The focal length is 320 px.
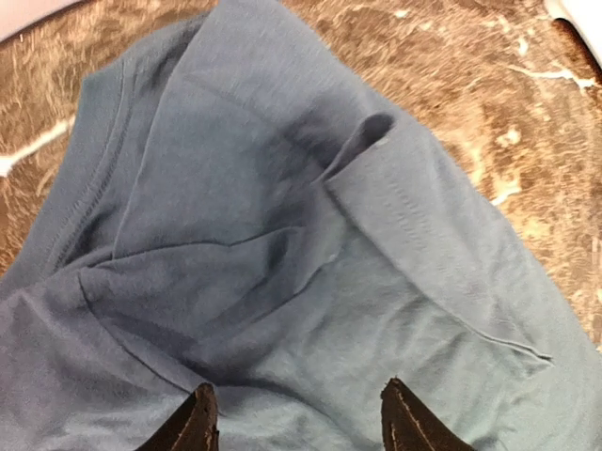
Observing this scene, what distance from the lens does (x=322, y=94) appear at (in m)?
0.133

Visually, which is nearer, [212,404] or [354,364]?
[212,404]

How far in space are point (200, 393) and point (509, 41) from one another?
1.008 ft

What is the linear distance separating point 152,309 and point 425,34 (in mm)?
221

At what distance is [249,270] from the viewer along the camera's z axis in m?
0.131

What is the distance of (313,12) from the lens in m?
0.159

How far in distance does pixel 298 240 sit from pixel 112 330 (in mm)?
89

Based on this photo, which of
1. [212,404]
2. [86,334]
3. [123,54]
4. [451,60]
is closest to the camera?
[212,404]

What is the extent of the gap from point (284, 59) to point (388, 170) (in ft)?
0.222

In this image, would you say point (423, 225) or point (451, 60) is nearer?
point (423, 225)

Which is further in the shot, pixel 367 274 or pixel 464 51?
pixel 464 51

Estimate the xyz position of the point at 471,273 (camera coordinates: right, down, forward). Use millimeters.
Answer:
(88, 23, 142)

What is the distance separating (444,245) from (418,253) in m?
0.015

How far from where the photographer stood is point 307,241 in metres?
0.135

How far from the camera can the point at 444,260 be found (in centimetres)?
14.0

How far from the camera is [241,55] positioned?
12.7cm

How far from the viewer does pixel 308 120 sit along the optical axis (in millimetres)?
135

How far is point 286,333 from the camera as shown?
0.129 metres

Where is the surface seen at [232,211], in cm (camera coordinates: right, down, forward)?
(-2.5, -0.6, 13.2)

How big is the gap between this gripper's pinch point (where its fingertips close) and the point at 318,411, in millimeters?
45

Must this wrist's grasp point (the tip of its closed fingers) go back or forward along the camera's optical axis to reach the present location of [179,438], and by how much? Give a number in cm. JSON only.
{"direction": "back", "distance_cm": 3.2}

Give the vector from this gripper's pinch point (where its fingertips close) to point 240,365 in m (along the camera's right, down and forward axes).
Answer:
(-0.024, 0.004, 0.032)

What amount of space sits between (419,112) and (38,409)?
246 mm

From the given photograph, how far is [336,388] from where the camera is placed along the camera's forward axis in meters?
0.129

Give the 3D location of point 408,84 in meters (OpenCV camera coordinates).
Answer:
(0.066, -0.081, 0.164)

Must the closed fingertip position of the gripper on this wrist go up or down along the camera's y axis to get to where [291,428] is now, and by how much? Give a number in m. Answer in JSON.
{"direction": "down", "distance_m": 0.035}

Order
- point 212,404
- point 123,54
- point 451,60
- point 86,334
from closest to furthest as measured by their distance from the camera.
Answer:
point 212,404
point 86,334
point 123,54
point 451,60
